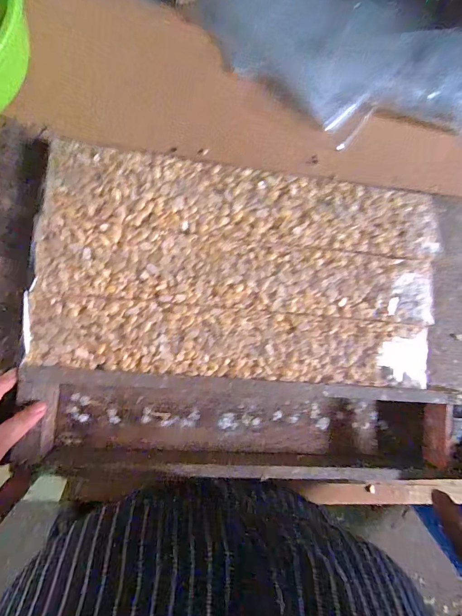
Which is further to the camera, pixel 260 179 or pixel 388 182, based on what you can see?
pixel 388 182

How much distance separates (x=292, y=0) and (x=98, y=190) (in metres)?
0.317

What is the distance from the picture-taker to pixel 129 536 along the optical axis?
32.0 cm

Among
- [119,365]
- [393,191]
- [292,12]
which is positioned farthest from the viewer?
[292,12]

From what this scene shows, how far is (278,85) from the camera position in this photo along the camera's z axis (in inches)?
15.81

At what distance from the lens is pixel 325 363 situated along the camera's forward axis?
33.5 cm

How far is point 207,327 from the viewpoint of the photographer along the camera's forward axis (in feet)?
1.041

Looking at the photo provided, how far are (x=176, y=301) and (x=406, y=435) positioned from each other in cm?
28.0

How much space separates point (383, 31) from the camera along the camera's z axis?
41.0cm

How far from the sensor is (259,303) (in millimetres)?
327

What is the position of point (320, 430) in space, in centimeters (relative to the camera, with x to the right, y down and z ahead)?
(9.3, 12.9, 37.1)

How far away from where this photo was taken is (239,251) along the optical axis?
324 millimetres

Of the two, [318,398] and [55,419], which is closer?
[55,419]

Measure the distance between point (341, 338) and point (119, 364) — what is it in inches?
7.99

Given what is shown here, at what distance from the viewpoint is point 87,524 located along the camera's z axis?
31.6 centimetres

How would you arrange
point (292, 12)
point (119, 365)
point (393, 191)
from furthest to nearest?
point (292, 12) > point (393, 191) > point (119, 365)

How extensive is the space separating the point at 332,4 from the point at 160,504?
56.2 cm

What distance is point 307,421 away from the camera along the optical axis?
36.8 cm

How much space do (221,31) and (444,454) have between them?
506mm

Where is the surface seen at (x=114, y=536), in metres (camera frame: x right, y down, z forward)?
(-0.105, 0.205, 0.317)

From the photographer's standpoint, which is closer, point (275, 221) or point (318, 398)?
point (275, 221)

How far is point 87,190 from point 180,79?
0.618ft

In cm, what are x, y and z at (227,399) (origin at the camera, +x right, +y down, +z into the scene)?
(-0.4, 9.1, 35.3)
